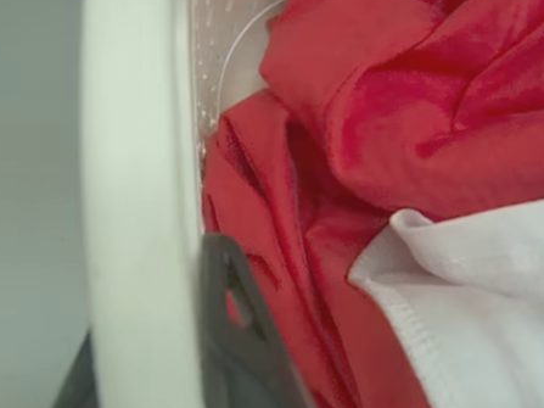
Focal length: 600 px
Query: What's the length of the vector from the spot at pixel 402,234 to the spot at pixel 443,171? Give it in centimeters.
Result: 2.0 centimeters
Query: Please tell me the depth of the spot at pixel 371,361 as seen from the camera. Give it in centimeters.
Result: 14.5 centimeters
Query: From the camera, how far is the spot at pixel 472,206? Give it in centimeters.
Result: 16.9 centimeters
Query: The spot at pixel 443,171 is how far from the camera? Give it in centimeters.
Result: 16.8 centimeters
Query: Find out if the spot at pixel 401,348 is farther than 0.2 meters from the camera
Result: nope
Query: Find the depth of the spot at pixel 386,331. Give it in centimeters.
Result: 14.4 centimeters
